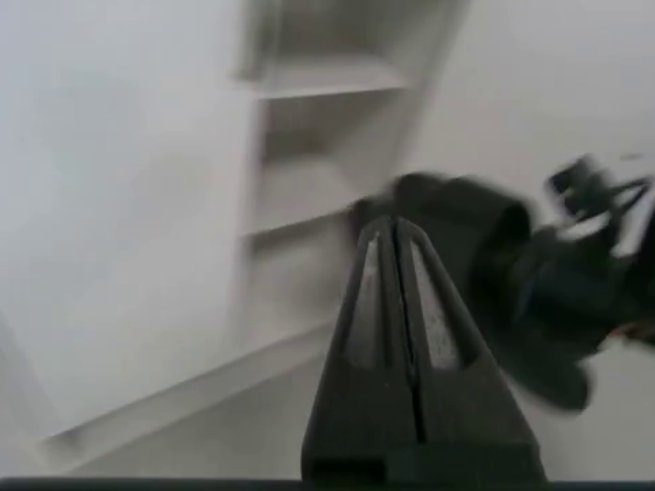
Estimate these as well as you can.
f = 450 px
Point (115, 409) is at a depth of 445 millimetres.
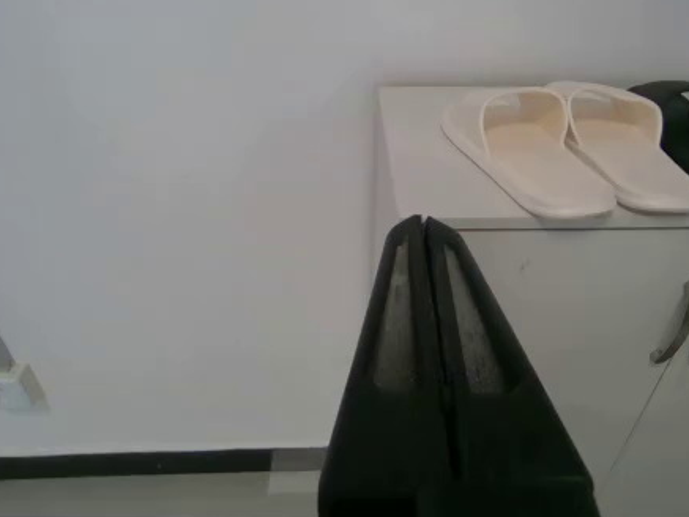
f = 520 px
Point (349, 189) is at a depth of 569 millimetres.
